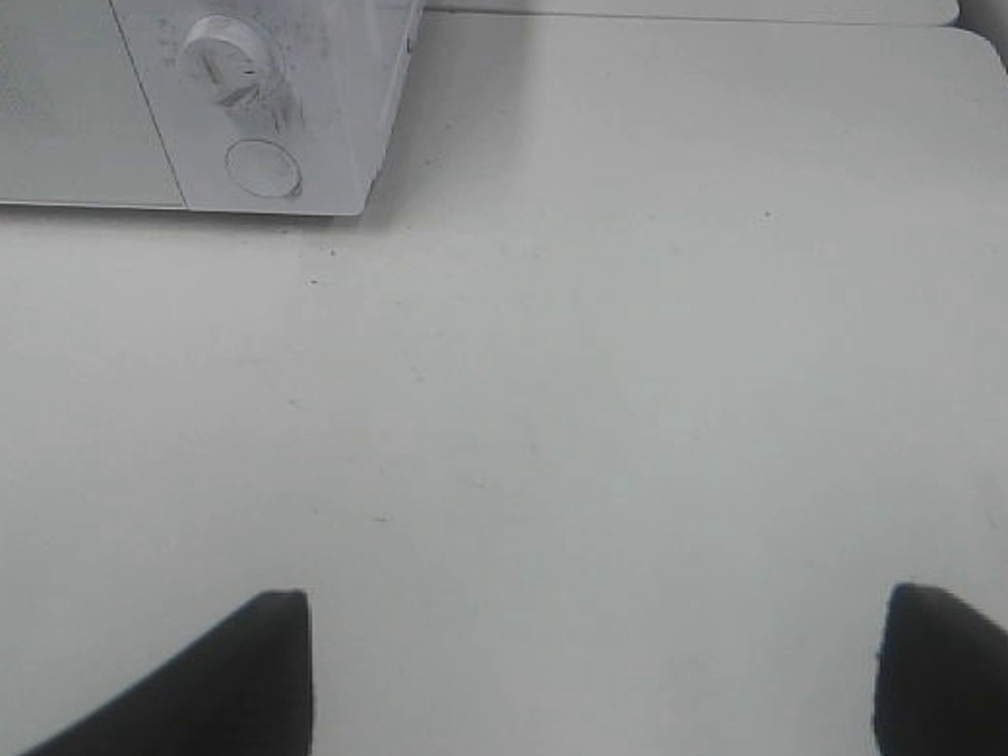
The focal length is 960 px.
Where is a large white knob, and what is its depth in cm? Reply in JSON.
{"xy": [229, 57], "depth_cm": 42.7}
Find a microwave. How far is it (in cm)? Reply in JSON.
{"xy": [134, 94], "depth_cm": 46.0}
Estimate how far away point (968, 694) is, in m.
0.097
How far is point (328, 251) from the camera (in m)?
0.521
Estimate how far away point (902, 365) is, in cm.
48.0
